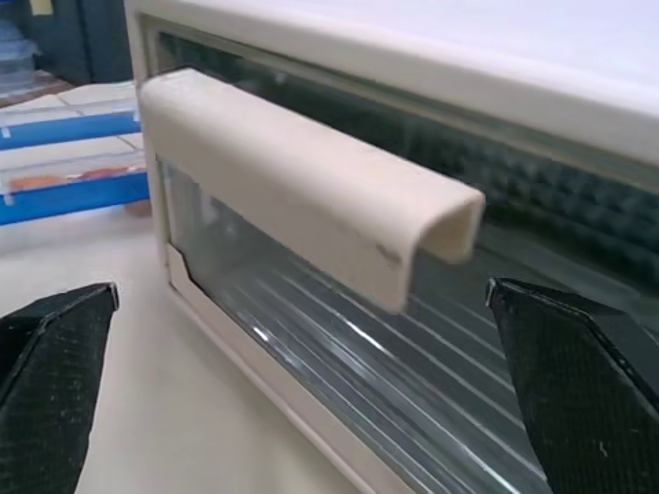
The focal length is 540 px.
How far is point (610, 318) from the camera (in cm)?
7.2
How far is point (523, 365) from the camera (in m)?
0.089
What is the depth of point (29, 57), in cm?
102.1
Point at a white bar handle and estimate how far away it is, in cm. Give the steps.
Position in the image: (308, 182)
Edge pixels: (277, 240), (325, 125)
Size in the image = sqrt((325 - 277)**2 + (240 - 125)**2) = 125 px
Real size ~ 3.3 cm
Distance from the camera = focal length * real size / size in the image = 540 * 3.3 / 125 = 14.3 cm
